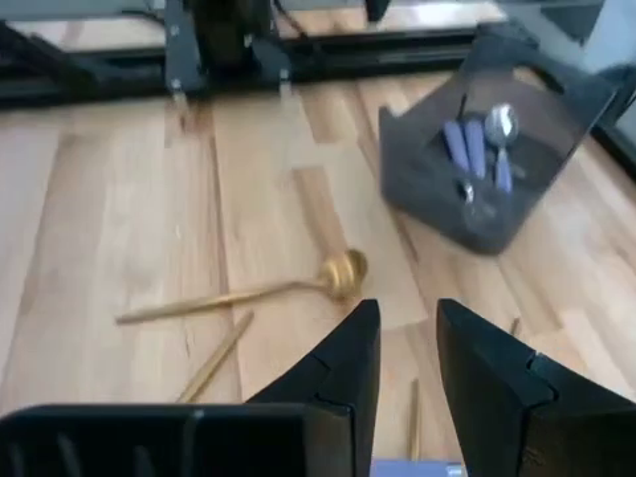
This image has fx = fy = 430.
> In the photo, does the silver spoon at (x=501, y=119) lie right or left of the gold spoon at (x=339, y=278)?
right
> Tell me if the silver spoon at (x=501, y=119) is up or down from the gold spoon at (x=339, y=278) in this photo.
up
